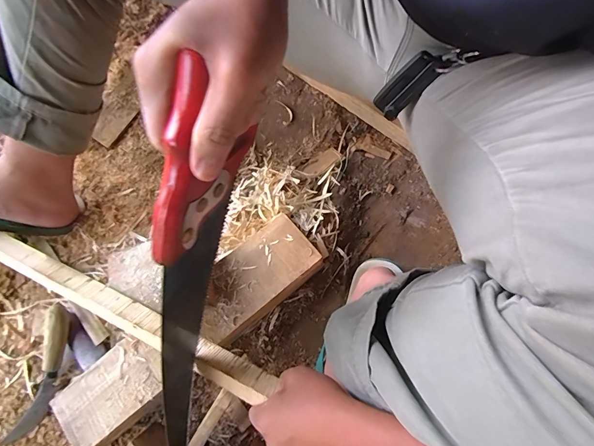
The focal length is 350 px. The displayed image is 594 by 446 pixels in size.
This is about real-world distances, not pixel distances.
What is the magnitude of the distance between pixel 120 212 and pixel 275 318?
0.316 meters

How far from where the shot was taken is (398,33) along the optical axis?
1.139 feet

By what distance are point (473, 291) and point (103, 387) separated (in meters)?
0.487

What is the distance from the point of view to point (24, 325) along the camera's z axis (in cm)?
53.4

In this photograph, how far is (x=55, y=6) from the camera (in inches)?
15.01

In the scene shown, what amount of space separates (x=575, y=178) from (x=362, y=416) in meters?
0.233

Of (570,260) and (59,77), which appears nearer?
(570,260)

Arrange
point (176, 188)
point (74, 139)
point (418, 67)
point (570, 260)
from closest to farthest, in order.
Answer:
point (570, 260) < point (176, 188) < point (418, 67) < point (74, 139)

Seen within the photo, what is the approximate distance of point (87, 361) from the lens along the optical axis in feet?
1.645

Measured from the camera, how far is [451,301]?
180 millimetres

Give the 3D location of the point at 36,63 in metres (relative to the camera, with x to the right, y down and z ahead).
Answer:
(-0.304, -0.186, 0.411)

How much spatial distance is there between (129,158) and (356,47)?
48.3 cm

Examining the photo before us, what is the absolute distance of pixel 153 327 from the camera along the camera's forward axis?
404mm

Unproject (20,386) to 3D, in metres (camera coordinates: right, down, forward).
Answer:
(-0.407, 0.241, 0.511)

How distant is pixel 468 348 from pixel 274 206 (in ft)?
1.385

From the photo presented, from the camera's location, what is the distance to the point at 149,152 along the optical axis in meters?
0.668

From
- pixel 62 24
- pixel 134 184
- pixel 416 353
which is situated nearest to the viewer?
pixel 416 353

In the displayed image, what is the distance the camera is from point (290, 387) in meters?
0.330

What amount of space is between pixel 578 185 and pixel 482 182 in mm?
70

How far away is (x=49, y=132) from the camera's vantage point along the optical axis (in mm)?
465

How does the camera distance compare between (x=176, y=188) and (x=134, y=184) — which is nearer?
(x=176, y=188)

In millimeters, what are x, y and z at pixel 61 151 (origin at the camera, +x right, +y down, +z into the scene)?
(-331, -100, 491)

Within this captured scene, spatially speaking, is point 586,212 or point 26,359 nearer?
point 586,212
